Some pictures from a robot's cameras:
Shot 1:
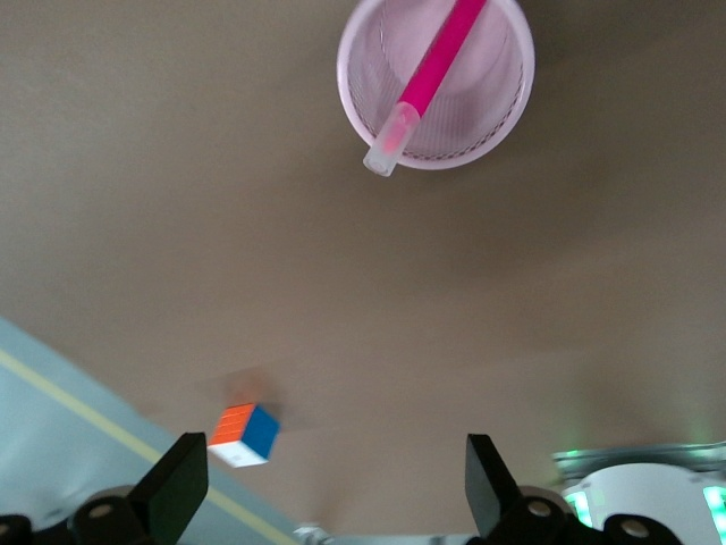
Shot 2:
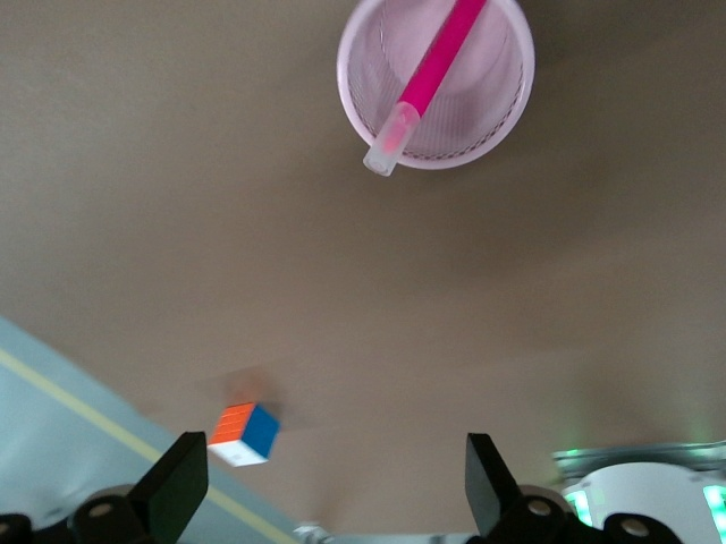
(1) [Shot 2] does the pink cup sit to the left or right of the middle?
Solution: right
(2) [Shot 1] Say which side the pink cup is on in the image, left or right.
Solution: right
